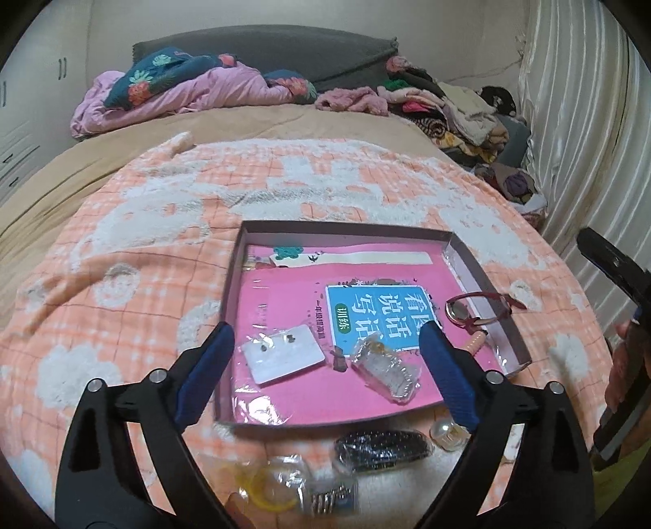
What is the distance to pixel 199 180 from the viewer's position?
42.3cm

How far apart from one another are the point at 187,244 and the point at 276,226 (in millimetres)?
117

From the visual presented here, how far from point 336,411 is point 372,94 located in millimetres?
1647

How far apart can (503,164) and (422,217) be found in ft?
5.22

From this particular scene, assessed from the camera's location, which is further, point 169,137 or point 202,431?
point 169,137

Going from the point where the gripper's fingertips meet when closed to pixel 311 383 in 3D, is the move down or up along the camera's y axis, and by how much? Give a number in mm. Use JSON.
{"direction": "down", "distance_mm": 70}

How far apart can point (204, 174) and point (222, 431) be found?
457 millimetres

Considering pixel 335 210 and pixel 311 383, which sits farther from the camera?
pixel 335 210

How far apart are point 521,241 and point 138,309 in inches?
26.78

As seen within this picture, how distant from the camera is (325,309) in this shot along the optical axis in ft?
0.82

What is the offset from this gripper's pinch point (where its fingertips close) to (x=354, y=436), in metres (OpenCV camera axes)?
(0.022, 0.097, 0.020)

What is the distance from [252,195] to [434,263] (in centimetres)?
30.3

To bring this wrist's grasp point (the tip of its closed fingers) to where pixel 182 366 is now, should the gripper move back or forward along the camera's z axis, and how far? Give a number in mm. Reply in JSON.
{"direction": "back", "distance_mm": 60}

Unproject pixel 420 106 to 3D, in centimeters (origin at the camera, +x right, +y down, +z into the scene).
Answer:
(59.9, -95.6, 128.2)

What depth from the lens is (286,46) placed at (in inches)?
52.70

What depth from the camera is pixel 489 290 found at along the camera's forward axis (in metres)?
0.27

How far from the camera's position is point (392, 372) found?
0.623 ft

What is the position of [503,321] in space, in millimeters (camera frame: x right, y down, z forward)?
(212, 74, 237)

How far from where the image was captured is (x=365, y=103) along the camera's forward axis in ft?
3.99

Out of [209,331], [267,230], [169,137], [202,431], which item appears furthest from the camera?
[169,137]

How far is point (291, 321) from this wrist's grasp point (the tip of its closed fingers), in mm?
112

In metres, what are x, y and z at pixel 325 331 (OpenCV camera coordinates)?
(0.001, 0.069, 0.232)

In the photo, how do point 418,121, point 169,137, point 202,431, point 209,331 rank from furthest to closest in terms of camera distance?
point 418,121 > point 169,137 > point 209,331 > point 202,431

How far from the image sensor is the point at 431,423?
17.6cm

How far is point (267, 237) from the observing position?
1.003 ft

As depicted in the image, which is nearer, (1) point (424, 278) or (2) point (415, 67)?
(1) point (424, 278)

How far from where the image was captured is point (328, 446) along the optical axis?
156 millimetres
